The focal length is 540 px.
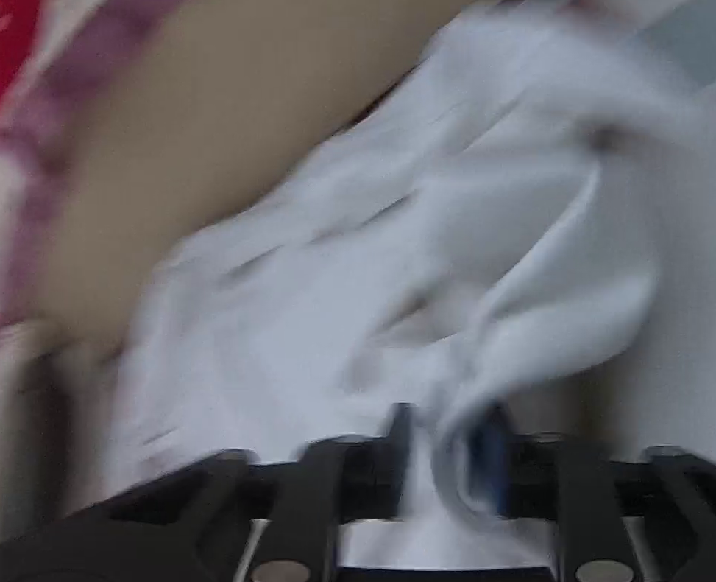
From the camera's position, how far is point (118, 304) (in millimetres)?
622

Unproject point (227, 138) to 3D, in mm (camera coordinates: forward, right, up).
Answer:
(445, -114, 128)

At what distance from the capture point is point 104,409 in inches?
26.87

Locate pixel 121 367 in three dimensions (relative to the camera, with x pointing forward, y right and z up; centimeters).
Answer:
(70.5, -33.4, -10.4)

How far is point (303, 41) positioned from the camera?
0.375 metres

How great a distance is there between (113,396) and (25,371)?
13.2 centimetres

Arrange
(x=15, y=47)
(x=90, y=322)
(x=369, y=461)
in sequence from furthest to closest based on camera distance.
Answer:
(x=90, y=322) > (x=15, y=47) > (x=369, y=461)

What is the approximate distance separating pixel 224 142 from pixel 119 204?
0.440 feet

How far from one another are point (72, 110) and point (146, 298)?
0.903ft

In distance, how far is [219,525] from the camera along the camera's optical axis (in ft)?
0.243

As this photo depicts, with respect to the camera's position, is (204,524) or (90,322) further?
(90,322)

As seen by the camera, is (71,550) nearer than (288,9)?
Yes

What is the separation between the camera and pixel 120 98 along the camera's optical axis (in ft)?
1.303

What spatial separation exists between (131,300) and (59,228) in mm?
139

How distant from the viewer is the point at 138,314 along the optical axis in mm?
639

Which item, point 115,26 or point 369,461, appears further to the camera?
point 115,26

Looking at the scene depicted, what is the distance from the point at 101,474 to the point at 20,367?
17.3 cm

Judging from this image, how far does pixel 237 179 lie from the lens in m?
0.482

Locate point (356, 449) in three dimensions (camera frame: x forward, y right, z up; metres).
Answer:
(0.098, -0.001, -0.029)

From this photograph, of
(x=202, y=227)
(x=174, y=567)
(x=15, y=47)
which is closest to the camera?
(x=174, y=567)

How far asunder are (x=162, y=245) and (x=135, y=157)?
4.72 inches

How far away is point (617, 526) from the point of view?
2.44 inches

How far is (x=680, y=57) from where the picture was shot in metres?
0.213
